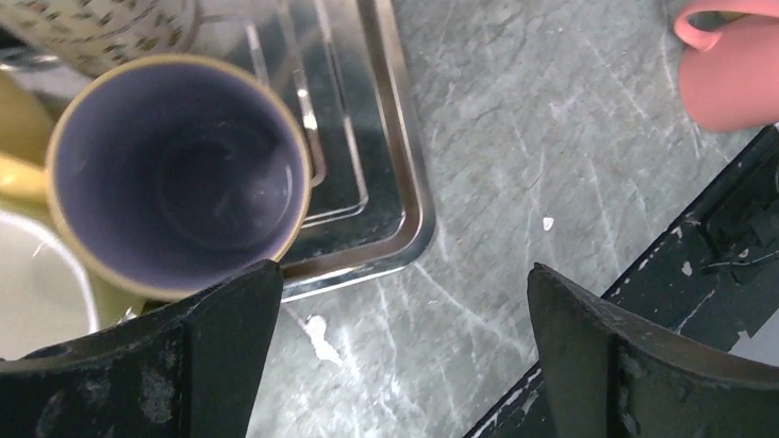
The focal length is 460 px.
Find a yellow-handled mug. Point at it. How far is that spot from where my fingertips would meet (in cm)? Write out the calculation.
Where the fingertips would meet: at (402, 270), depth ≈ 14.9 cm
Yellow-handled mug: at (169, 184), depth ≈ 26.0 cm
Forward = object depth - fingertip depth = 26.0 - 14.9 = 11.1 cm
Right of the fingertips ≈ -13.7 cm
Down from the fingertips ≈ -3.6 cm
Total distance = √(forward² + right² + down²) = √(11.1² + (-13.7)² + (-3.6)²) = 18.0 cm
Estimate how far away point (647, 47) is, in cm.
35.3
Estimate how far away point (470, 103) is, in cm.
31.5
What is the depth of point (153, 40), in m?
0.227
